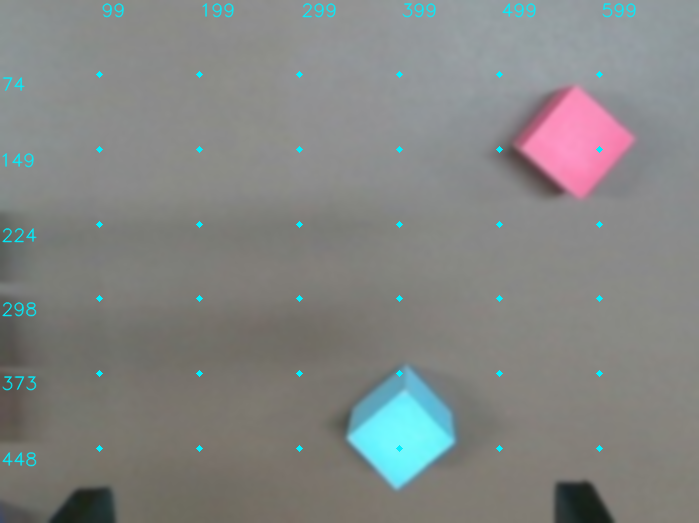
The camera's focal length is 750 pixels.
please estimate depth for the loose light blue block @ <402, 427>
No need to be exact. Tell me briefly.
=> Around 581 mm.
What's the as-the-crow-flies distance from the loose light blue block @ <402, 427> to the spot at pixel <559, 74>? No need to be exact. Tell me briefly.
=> Straight line: 302 mm.
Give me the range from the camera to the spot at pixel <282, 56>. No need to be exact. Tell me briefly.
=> Roughly 592 mm from the viewpoint.
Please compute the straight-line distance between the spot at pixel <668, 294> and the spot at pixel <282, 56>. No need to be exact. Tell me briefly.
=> Just about 368 mm.
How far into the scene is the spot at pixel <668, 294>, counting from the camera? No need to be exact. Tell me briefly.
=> 602 mm.
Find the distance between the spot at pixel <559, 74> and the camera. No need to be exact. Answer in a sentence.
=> It's about 576 mm away.
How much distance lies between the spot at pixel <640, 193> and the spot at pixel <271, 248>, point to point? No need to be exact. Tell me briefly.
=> 303 mm or so.
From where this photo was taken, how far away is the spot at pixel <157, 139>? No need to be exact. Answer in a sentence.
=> It's about 613 mm away.
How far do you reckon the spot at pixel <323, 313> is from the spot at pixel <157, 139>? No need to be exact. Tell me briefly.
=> Approximately 197 mm.
